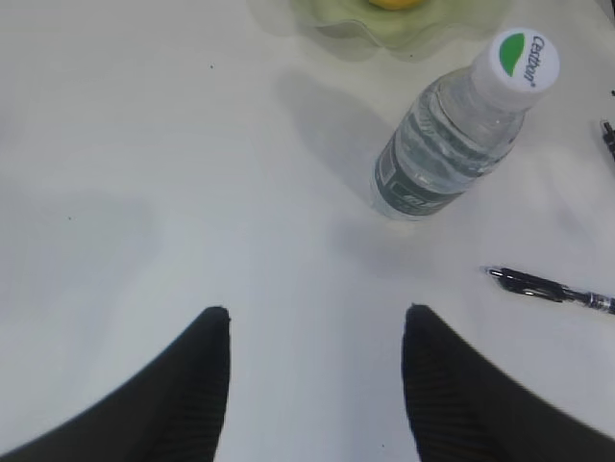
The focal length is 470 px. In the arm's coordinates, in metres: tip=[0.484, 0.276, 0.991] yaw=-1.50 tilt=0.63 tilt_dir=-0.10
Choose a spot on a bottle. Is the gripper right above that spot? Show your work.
Bottle: at (447, 134)
Going straight down, the gripper lands at: (275, 337)
Gap right in the image ≈ 0.078 m
Gap up in the image ≈ 0.101 m
Image right, in the arm's axes = (cos(yaw), sin(yaw)) = (cos(-1.50), sin(-1.50)) = (0.071, -0.997)
Image up, in the arm's axes = (-sin(yaw), cos(yaw)) = (0.997, 0.071)
Move = gap right * image right + gap up * image up = 0.078 * (0.071, -0.997) + 0.101 * (0.997, 0.071) = (0.106, -0.071) m
Target = tip + move = (0.484, 0.276) + (0.106, -0.071) = (0.590, 0.205) m
Distance to move = sqrt(0.106^2 + (-0.071)^2) = 0.128 m
Lined up (within 0.02 m)? 0.128 >= 0.02, so no
